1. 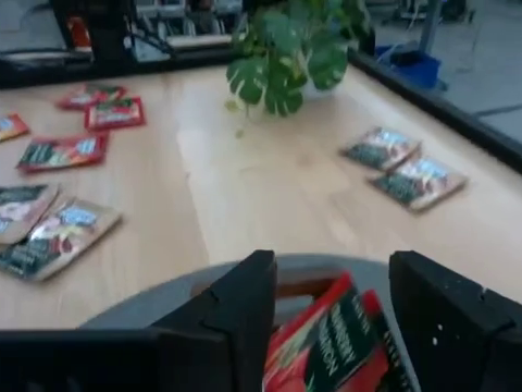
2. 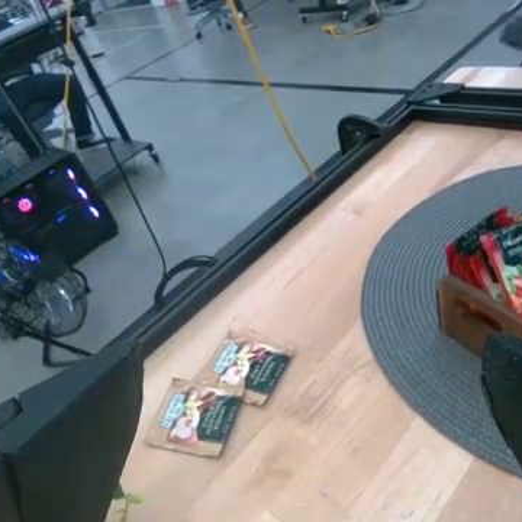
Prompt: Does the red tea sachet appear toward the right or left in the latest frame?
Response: right

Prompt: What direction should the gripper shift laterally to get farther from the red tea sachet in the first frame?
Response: right

